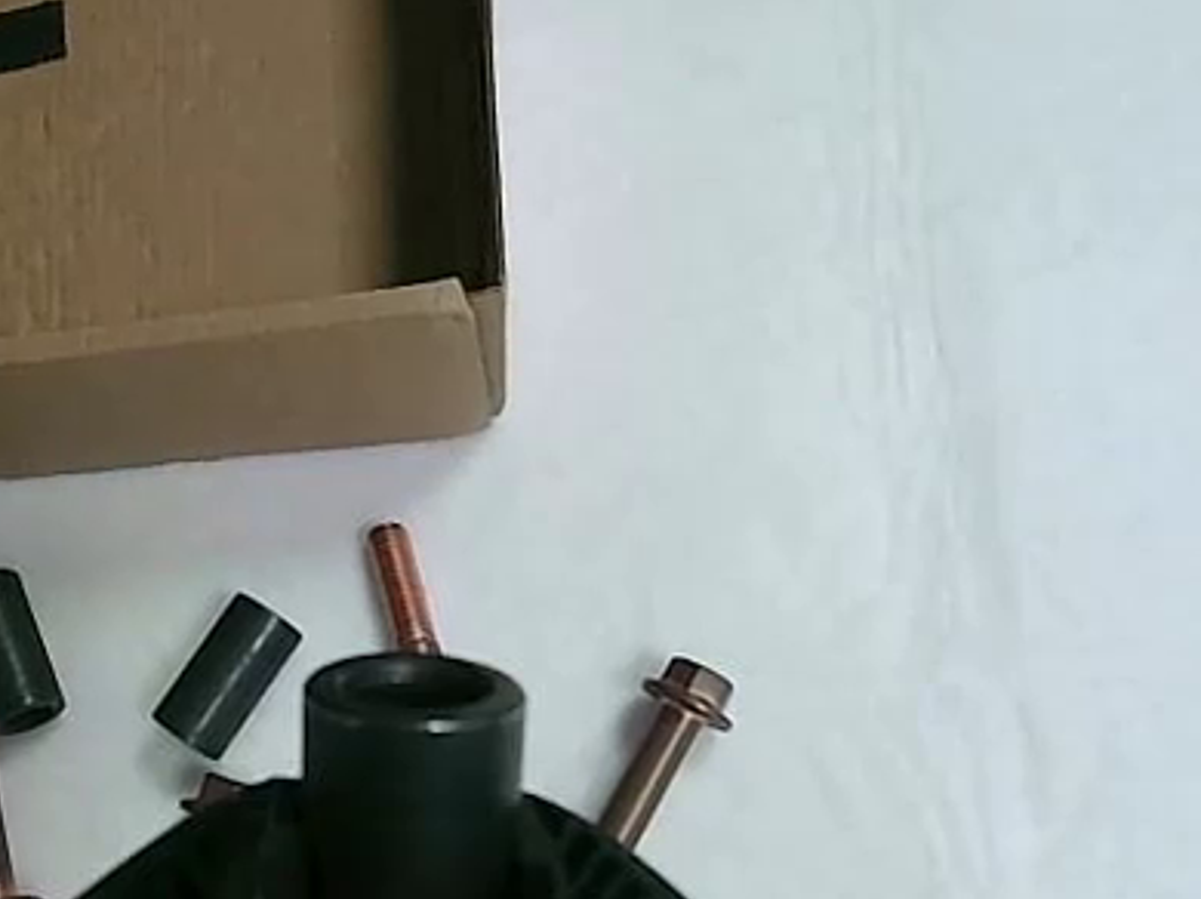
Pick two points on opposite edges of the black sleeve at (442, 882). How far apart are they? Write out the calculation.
Physical size: about 2.0 cm
Endpoints: (310, 879), (516, 885)
Size in the image = sqrt((516 - 310)^2 + (885 - 879)^2) = 206 px
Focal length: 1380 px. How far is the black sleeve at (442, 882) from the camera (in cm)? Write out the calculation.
Distance = focal length * physical size / size in the image = 1380 * 2.0 / 206 = 13.4 cm
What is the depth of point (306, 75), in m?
0.336
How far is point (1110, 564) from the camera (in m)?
0.292
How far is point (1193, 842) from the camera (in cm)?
27.7
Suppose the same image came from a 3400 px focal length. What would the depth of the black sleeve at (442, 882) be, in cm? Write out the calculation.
Distance = focal length * physical size / size in the image = 3400 * 2.0 / 206 = 33.0 cm
